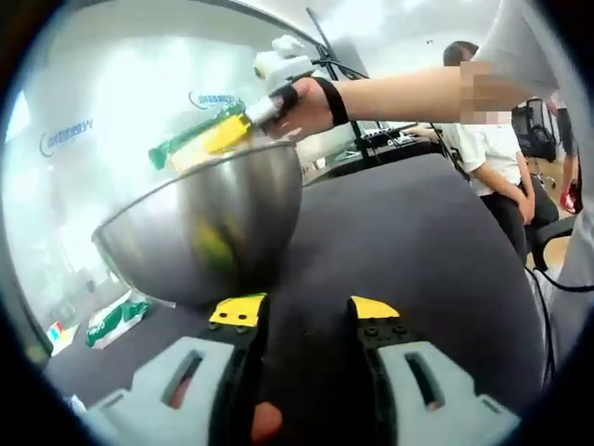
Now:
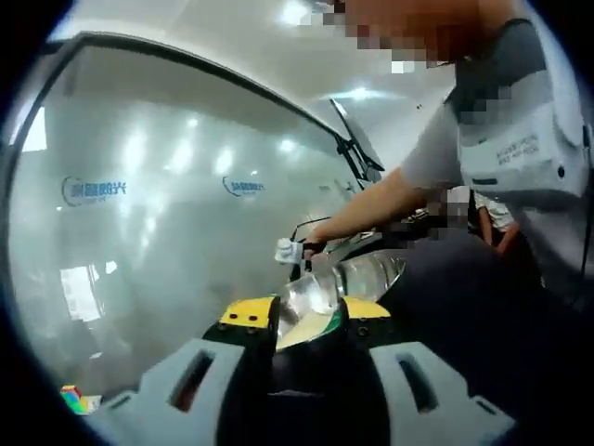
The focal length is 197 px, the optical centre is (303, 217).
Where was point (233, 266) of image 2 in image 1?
hidden
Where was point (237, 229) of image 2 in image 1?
hidden
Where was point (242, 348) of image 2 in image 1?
on the gripper
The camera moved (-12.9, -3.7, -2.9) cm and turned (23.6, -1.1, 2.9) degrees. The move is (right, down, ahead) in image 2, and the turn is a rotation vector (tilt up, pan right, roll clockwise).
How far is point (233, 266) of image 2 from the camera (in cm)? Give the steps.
Match in image 1: hidden, so can't triangulate
Estimated depth ~ 63.5 cm
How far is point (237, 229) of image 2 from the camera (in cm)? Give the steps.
Match in image 1: hidden, so can't triangulate
Estimated depth ~ 72.5 cm
